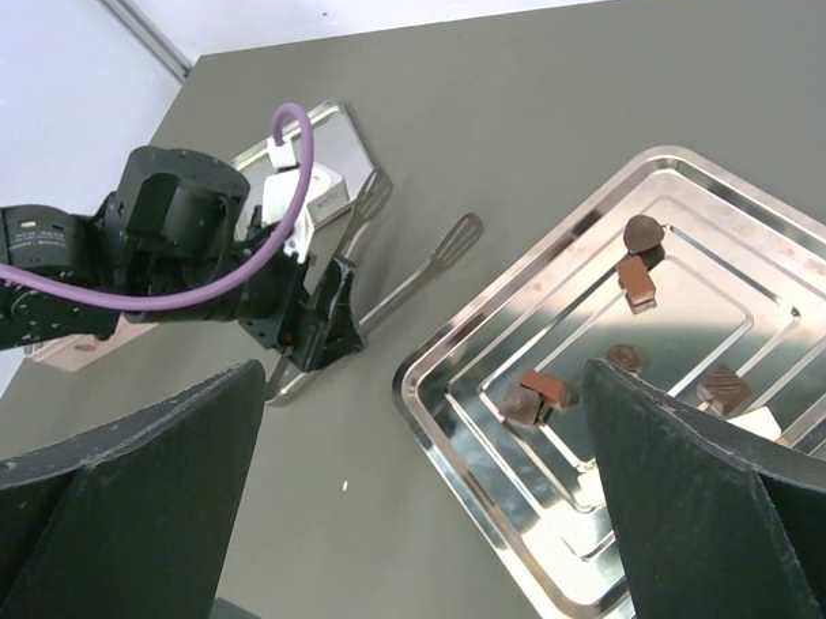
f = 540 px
the rectangular polished steel tray at (764, 293) left or right of hand = right
the rectangular polished steel tray at (764, 293) approach depth from the gripper tips = 7 in
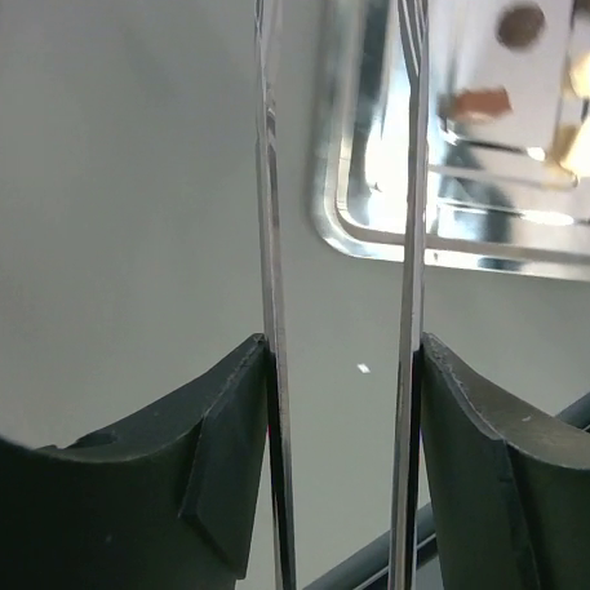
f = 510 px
the chocolate at (520, 29) left or right of hand = right
the rectangular polished steel tray at (506, 212) approach depth from the gripper tips = 7 in
